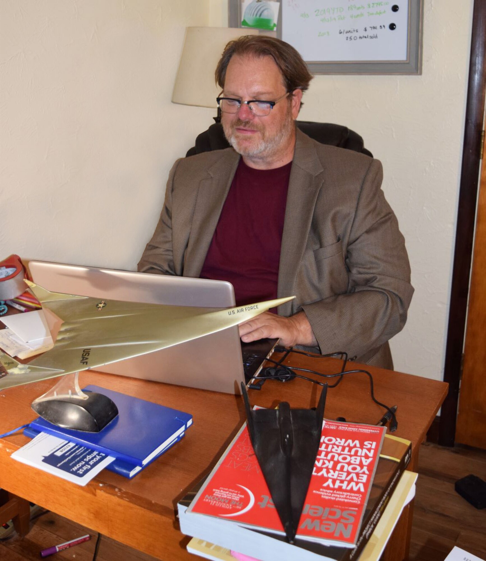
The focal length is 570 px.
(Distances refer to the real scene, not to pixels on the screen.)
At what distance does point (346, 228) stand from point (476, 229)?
72 centimetres

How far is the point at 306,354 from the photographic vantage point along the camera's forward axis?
1265mm

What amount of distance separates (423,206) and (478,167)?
0.24m

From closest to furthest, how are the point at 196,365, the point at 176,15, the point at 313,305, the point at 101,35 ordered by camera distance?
1. the point at 196,365
2. the point at 313,305
3. the point at 101,35
4. the point at 176,15

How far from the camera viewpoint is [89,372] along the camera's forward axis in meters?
1.19

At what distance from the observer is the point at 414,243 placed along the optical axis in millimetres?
2193

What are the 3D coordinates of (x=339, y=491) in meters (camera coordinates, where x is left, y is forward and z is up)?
(-0.13, 0.75, -0.27)

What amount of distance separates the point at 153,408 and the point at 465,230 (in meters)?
1.47

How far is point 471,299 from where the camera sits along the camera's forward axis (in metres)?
2.10

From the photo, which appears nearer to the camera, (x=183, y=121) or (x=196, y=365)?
(x=196, y=365)

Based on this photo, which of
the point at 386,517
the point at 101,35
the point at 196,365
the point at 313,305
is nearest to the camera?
the point at 386,517

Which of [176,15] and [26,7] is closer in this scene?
[26,7]

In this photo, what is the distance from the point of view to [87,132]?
1799mm

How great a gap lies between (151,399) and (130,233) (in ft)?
3.50

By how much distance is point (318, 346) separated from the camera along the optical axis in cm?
140

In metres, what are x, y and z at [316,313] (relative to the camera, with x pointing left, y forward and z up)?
(-0.18, 1.40, -0.08)

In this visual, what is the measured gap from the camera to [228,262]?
1717mm

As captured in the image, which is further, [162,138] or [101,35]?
[162,138]

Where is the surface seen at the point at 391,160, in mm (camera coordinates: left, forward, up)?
(-559, 2162, 453)

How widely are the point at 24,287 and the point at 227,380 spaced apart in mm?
707

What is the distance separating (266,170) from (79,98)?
24.1 inches

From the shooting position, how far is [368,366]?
123 centimetres

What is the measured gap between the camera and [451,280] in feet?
7.01
